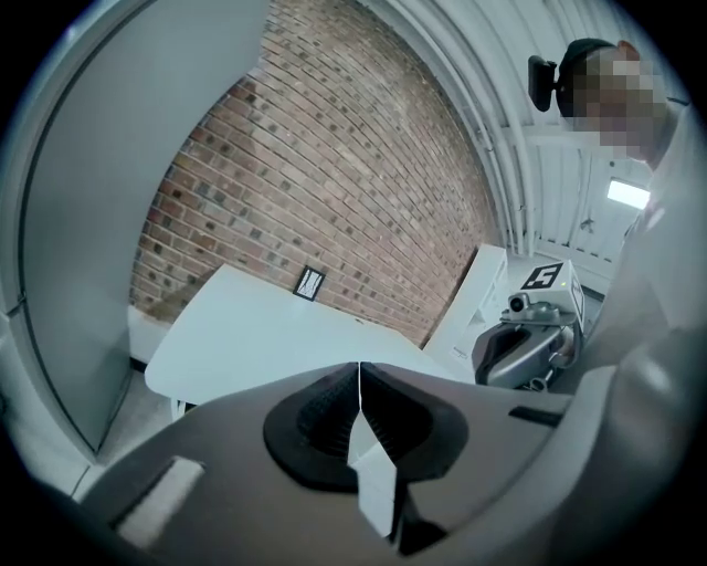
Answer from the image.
I'd like the distance from the camera to the spot at <334, 181>. A rough figure will do.
715 mm
How far does the spot at <466, 188> lie from the point of view of this shot? A rough figure will do.
1213 mm
Estimate the real-world distance between the spot at <222, 252> and the spot at <414, 179>. A rough figure will do.
1124 mm
Compare the depth of the spot at <222, 252> and the spot at <421, 270>; which is closer to the camera?
The spot at <222, 252>
Tell me the distance between the camera and the spot at <414, 179>. A rough figure will do.
925 mm
What distance is the spot at <249, 190> from the camera at? A rough figure will do.
562 mm
